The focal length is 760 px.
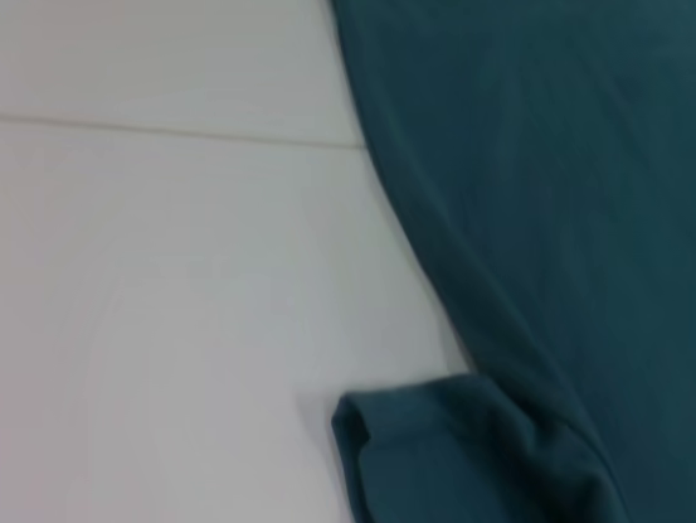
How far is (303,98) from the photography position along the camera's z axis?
0.354m

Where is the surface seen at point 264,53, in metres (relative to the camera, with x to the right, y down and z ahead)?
(-0.040, -0.100, 0.368)

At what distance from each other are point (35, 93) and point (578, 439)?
0.792 ft

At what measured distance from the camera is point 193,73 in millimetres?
342

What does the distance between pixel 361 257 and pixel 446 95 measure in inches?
4.97

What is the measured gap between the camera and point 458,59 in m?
0.410

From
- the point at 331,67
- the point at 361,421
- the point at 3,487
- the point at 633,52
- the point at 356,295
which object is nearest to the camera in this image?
the point at 3,487

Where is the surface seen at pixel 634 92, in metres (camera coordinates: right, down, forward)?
(0.166, -0.098, 0.443)

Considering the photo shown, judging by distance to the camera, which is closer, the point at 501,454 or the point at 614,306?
the point at 501,454

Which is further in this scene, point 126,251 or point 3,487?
point 126,251

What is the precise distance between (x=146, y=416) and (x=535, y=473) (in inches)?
4.95

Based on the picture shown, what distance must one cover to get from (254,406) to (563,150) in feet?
0.721

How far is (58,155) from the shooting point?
0.289m

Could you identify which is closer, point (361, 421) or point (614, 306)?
point (361, 421)

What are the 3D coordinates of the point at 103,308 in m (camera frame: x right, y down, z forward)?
(-0.079, 0.015, 0.252)

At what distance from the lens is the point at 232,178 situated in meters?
0.308

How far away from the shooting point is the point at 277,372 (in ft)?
0.839

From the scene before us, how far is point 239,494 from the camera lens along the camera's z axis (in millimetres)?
226

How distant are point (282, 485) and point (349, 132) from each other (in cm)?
17.3

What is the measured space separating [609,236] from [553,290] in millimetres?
55

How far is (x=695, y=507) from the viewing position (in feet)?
0.853

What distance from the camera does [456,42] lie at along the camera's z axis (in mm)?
421

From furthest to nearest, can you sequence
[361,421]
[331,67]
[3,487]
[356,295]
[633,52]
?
[633,52] > [331,67] > [356,295] > [361,421] > [3,487]
